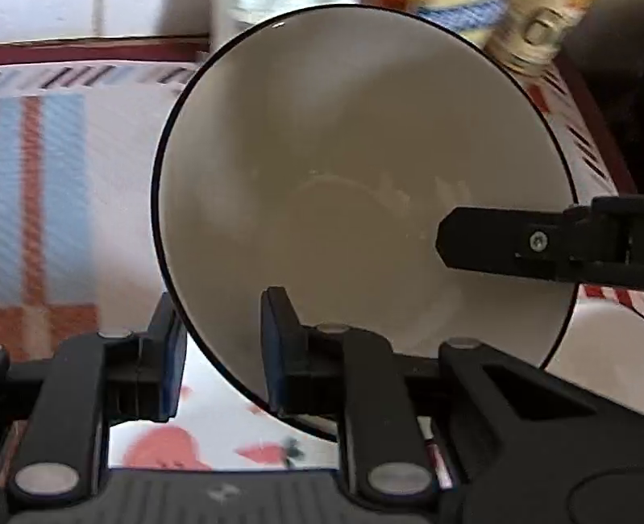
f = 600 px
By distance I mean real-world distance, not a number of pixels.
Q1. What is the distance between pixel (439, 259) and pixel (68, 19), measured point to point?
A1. 0.349 m

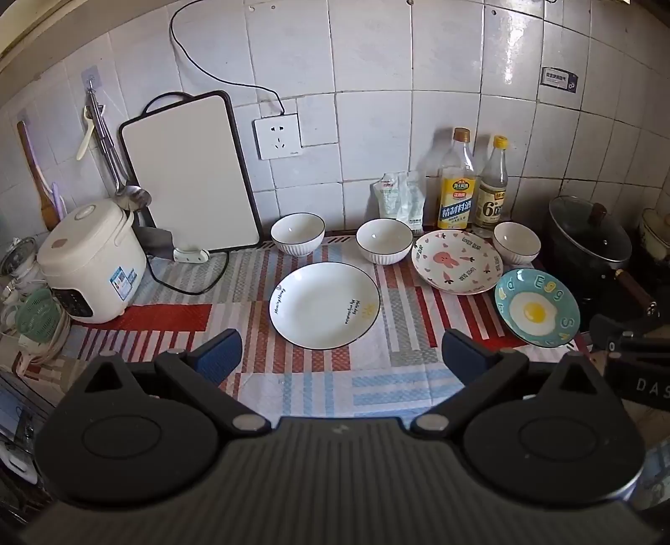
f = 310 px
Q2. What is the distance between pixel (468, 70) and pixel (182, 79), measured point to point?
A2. 0.565 m

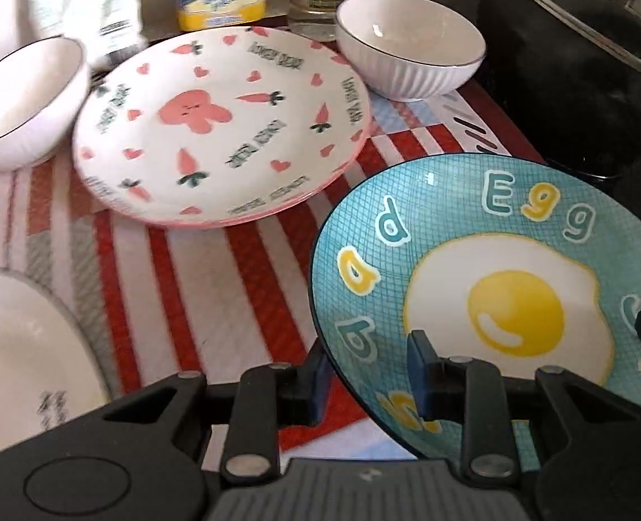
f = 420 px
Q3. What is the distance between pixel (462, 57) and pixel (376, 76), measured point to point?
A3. 0.075 m

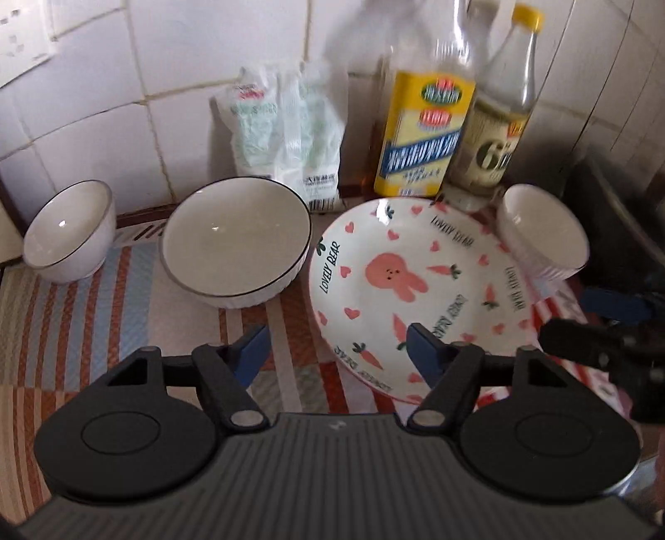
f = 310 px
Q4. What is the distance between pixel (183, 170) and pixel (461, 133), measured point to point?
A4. 0.298 m

